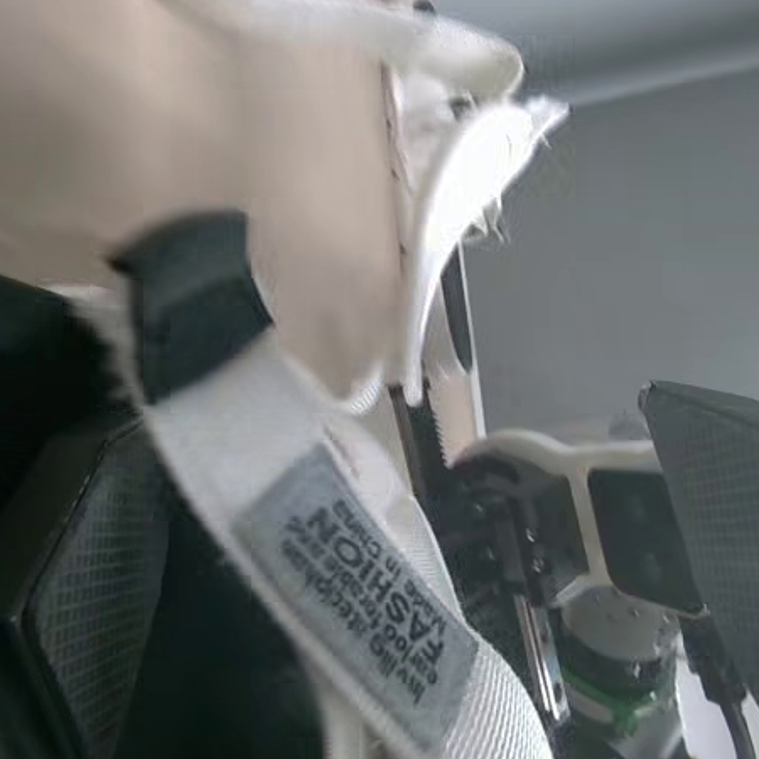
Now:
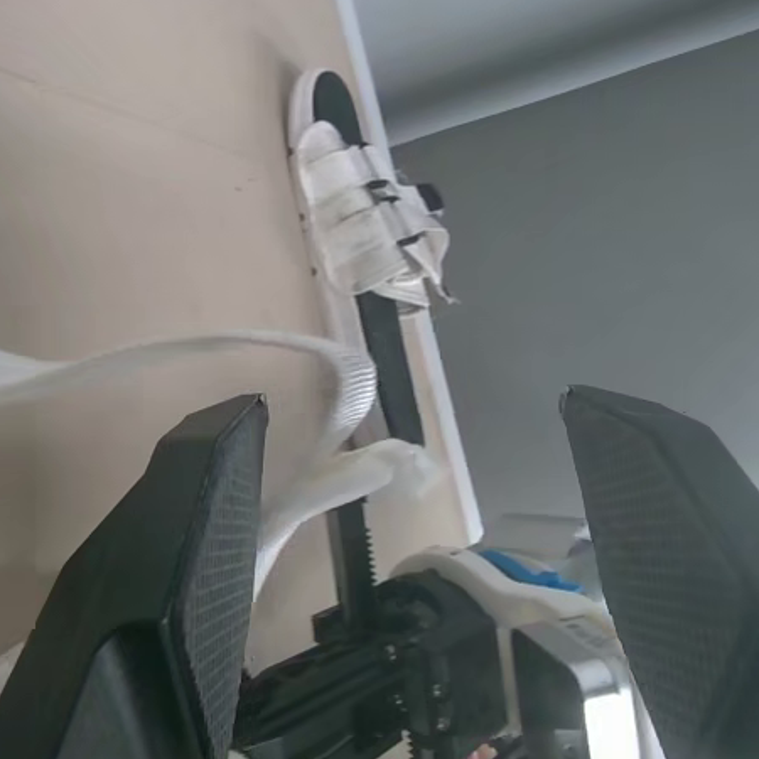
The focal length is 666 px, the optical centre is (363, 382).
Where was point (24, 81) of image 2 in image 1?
out of view
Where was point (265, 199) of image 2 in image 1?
[362, 104]
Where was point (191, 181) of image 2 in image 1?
[314, 57]
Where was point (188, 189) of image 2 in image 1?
[311, 63]
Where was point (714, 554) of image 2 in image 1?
on the gripper
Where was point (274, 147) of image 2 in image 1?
[369, 65]
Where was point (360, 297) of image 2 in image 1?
hidden
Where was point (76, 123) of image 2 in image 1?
out of view
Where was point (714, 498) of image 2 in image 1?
on the gripper
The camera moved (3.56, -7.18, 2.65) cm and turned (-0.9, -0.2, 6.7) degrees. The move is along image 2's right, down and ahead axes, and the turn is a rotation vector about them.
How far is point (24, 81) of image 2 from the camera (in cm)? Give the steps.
Same point in image 1: out of view, so can't triangulate
Estimated depth ≈ 21.3 cm
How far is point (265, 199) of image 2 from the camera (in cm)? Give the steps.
Same point in image 1: (362, 104)
Lens distortion: small
With the camera's turn undone = (362, 104) rotated by (0.9, 0.2, -6.7) degrees = (331, 94)
Disparity in y = 94 - 199 = -105 px
Pixels from centre = 94 - 382 = -288 px
Depth = (focal length × move down - pixels from centre × move ahead) / disparity = (666 × (-7.18) - (-288) × 2.65) / (-105) = (-4781.88 - (-763.2)) / (-105) = -4018.68 / (-105) = 38.3 cm
